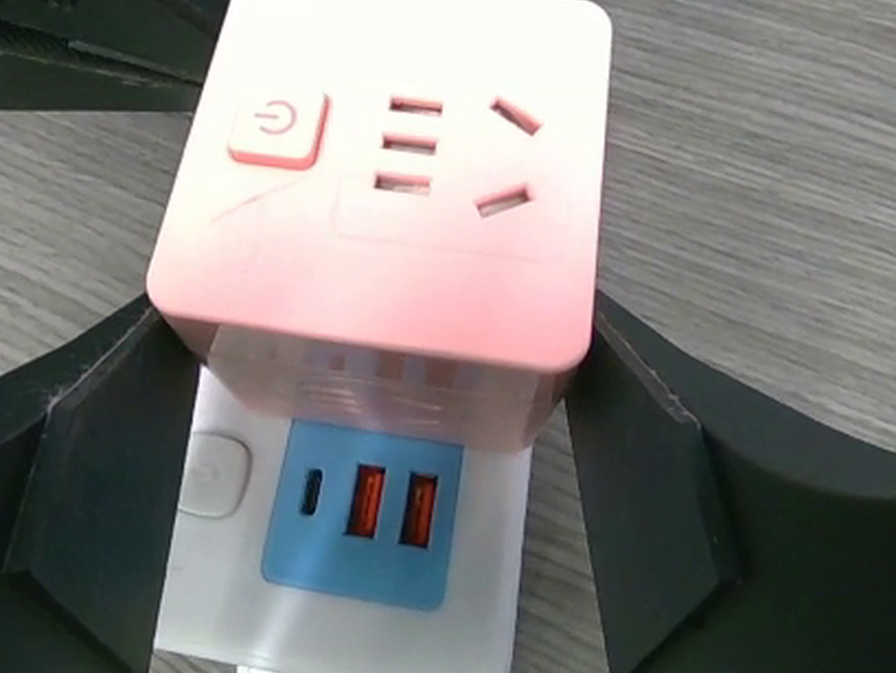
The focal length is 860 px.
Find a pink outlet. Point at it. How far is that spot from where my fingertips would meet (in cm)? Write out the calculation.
Where the fingertips would meet: pixel (381, 313), depth ≈ 14.9 cm
Pink outlet: pixel (377, 248), depth ≈ 11.2 cm
Ahead = object depth - fingertip depth = 11.2 - 14.9 = -3.7 cm
Right of the fingertips ≈ 0.0 cm
Down from the fingertips ≈ -1.3 cm
Distance = sqrt(ahead^2 + right^2 + down^2) = sqrt((-3.7)^2 + 0.0^2 + (-1.3)^2) = 3.9 cm
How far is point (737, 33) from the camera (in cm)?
22.6
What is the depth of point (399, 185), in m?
0.117
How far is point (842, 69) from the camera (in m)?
0.217
